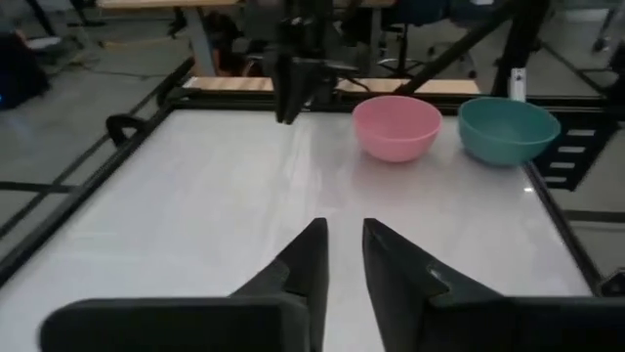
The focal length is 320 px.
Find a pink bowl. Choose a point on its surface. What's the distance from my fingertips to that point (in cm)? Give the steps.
Where the fingertips would meet: pixel (345, 234), depth: about 11.0 cm
Pink bowl: pixel (397, 121), depth: about 59.9 cm
Forward = object depth - fingertip depth = 59.9 - 11.0 = 48.9 cm
Right of the fingertips: about 14.6 cm
Down from the fingertips: about -12.7 cm
Total distance = sqrt(forward^2 + right^2 + down^2) = sqrt(48.9^2 + 14.6^2 + (-12.7)^2) = 52.6 cm
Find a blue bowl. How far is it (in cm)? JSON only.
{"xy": [509, 128], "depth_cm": 57.0}
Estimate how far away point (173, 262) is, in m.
0.428
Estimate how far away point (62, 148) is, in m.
2.202
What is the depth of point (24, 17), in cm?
372.2
